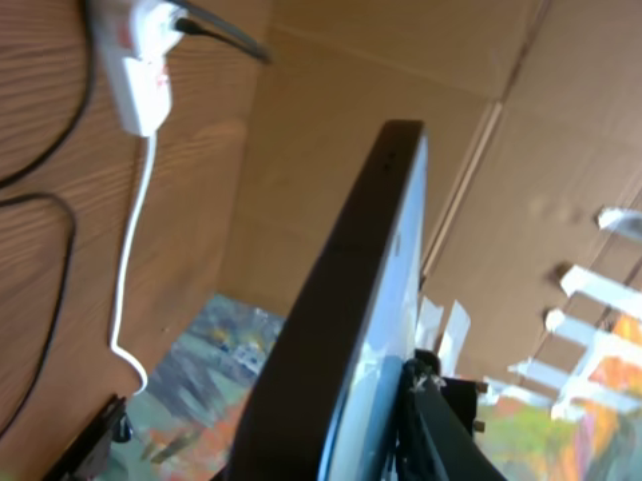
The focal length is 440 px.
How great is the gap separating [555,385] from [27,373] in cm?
104.7

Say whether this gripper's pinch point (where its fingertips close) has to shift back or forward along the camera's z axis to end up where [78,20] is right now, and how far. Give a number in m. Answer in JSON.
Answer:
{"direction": "forward", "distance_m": 0.256}

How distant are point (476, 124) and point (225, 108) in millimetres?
456

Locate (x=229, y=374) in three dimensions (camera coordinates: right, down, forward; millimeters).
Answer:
(-244, 361, 1177)

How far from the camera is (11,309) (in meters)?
0.383

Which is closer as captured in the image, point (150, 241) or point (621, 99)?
point (150, 241)

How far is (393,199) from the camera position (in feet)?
0.276

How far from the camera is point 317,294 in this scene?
2.62 inches

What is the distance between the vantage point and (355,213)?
82mm

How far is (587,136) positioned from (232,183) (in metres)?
0.687

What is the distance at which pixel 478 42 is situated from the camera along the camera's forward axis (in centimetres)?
74.5

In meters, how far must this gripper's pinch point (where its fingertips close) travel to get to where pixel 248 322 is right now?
1.028

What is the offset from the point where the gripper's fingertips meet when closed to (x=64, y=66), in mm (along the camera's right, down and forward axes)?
(-206, -172, 257)

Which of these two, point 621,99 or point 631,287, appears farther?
point 631,287

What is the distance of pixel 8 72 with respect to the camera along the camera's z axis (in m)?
0.305

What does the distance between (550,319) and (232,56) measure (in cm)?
83.7

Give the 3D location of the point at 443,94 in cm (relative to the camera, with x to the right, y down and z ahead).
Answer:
(22.7, -27.0, 79.1)

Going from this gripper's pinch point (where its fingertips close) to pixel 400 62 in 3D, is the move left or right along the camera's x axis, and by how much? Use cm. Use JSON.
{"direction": "right", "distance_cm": 14.2}

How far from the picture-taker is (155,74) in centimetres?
43.5

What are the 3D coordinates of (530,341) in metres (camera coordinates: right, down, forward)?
(0.481, 0.232, 0.969)

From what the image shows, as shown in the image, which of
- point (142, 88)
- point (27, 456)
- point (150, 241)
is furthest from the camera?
point (150, 241)

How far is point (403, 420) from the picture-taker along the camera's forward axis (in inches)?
2.84

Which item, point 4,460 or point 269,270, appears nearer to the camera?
point 4,460

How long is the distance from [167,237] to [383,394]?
0.633 meters

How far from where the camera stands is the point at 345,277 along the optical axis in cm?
6.9

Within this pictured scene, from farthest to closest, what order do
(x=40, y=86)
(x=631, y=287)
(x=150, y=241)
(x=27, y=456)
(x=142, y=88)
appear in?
1. (x=631, y=287)
2. (x=150, y=241)
3. (x=27, y=456)
4. (x=142, y=88)
5. (x=40, y=86)

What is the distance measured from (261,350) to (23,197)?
2.734 feet
